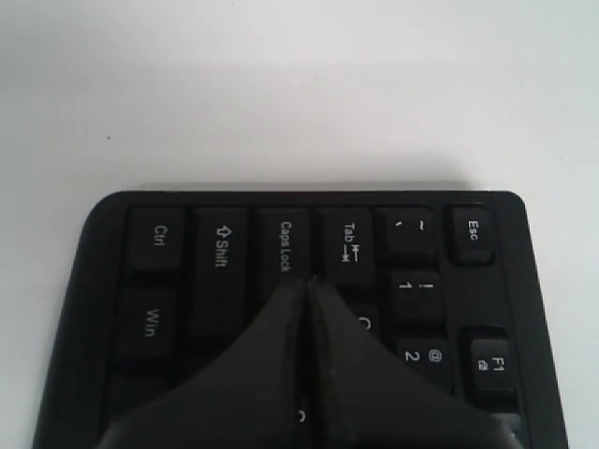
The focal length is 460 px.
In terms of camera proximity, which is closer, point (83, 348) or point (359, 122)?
point (83, 348)

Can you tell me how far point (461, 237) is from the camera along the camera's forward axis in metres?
0.14

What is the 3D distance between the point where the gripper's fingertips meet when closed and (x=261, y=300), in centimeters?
1.9

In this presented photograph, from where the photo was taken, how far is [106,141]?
0.551ft

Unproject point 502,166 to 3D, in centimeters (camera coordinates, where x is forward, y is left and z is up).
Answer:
(17.3, -7.5, 1.5)

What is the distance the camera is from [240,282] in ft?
0.44

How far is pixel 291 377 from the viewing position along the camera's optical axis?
70 mm

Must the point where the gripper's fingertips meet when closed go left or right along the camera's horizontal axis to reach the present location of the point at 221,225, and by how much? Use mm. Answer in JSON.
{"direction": "left", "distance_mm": 25}

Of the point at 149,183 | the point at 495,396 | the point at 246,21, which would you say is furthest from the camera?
the point at 246,21

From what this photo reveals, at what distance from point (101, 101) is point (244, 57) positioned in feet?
0.19

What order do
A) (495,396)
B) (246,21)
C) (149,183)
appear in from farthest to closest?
(246,21) → (149,183) → (495,396)

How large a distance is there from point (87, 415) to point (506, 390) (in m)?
0.11

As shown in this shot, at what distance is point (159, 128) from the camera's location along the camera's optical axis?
17.1cm

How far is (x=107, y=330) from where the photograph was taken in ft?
0.43

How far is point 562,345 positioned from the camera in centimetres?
15.1

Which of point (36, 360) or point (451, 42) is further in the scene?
point (451, 42)

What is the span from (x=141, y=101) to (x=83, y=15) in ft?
0.15

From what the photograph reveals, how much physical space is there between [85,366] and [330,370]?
0.288ft

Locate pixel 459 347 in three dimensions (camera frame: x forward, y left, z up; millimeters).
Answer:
(132, -46, -40)

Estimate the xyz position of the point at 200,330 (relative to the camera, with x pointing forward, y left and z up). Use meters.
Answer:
(0.129, 0.027, -0.035)

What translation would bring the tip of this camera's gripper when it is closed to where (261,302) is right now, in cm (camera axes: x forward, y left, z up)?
(1.3, 1.2, 0.6)

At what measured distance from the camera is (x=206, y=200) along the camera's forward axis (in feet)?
0.48

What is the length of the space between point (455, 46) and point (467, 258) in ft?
0.31

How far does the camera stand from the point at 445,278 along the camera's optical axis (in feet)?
0.46

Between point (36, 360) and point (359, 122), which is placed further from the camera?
point (359, 122)

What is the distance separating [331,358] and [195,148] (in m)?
0.11

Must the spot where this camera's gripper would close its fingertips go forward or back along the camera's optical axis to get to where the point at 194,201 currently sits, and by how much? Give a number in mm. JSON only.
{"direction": "forward", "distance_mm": 26}
